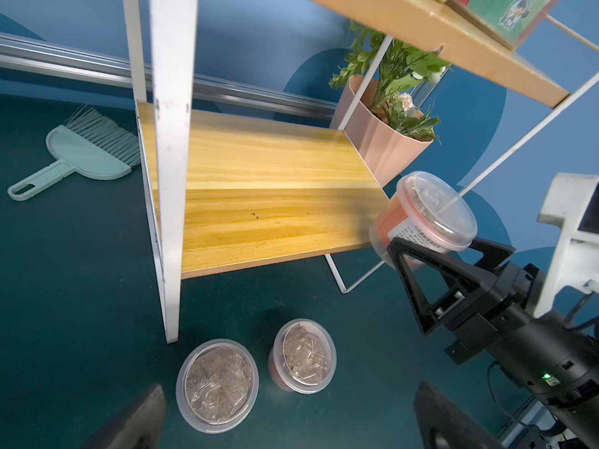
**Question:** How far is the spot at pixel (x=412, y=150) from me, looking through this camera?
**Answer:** 18.7 inches

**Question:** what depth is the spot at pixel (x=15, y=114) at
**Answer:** 14.5 inches

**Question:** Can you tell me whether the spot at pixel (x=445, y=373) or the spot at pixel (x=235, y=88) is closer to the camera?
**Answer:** the spot at pixel (x=445, y=373)

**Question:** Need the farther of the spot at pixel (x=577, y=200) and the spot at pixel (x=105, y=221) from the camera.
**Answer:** the spot at pixel (x=105, y=221)

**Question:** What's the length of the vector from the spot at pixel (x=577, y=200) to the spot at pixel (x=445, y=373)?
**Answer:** 14.2 inches

